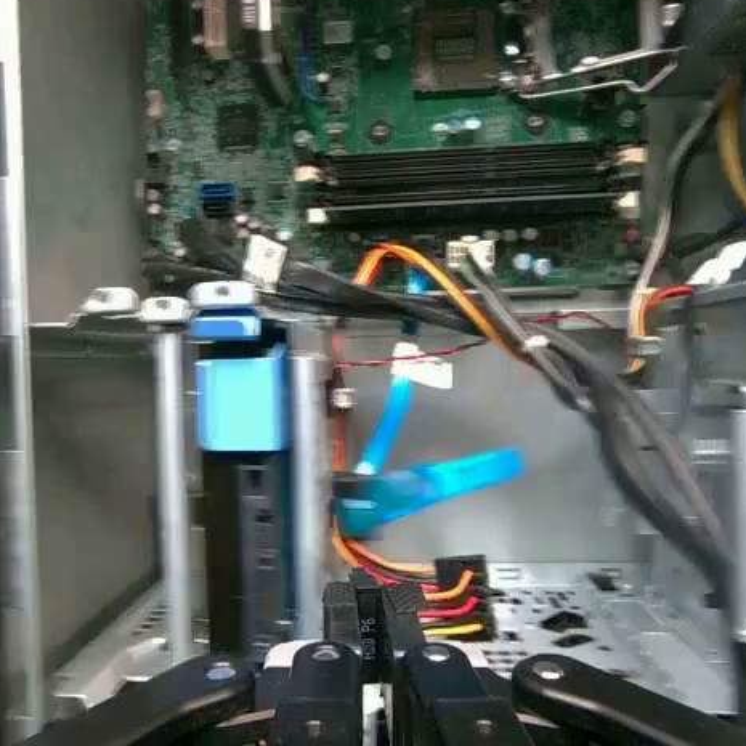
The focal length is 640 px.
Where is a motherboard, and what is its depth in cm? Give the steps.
Location: (337, 116)
Edge pixels: (145, 131), (642, 131)
Apparent size = 642 - 145 = 497 px
Actual size ≈ 24.5 cm
Distance from the camera = focal length · actual size / apparent size = 640 · 24.5 / 497 = 31.5 cm
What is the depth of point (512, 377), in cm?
32.9
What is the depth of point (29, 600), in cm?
17.9
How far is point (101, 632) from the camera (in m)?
0.246
